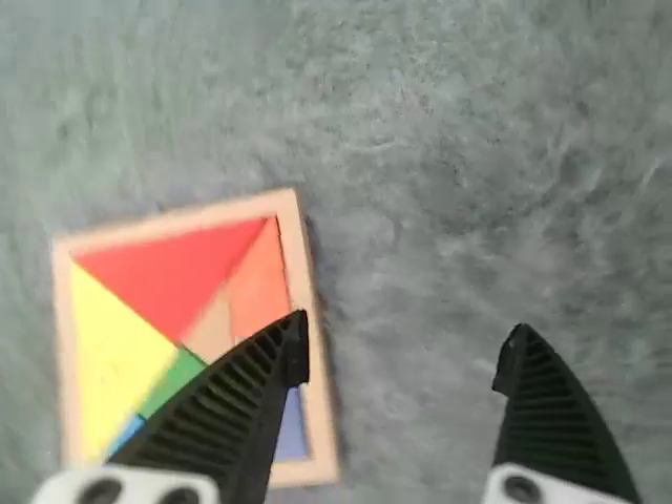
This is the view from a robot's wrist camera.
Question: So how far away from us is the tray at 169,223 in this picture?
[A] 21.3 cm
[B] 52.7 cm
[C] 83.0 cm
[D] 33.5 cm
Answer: [A]

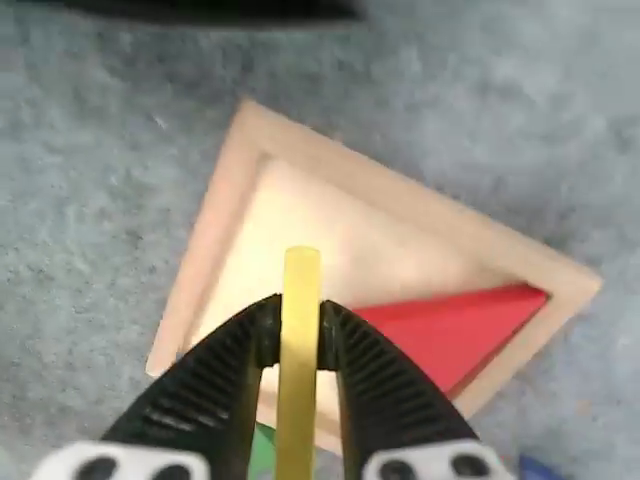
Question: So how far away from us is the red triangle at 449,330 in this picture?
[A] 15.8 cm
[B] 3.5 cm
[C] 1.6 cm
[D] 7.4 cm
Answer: [A]

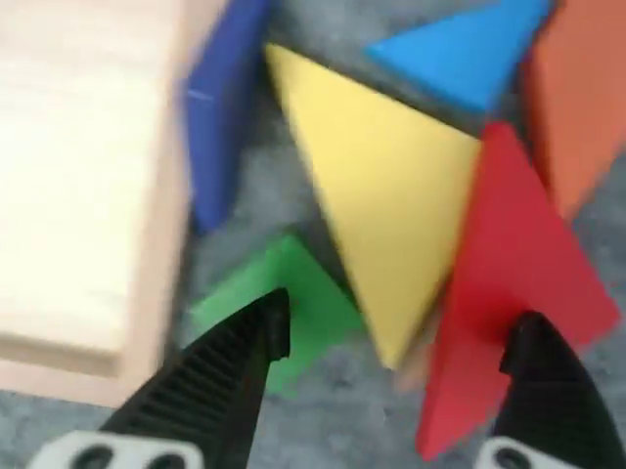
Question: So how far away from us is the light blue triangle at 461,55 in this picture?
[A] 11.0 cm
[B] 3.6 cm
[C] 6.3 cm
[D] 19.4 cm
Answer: [A]

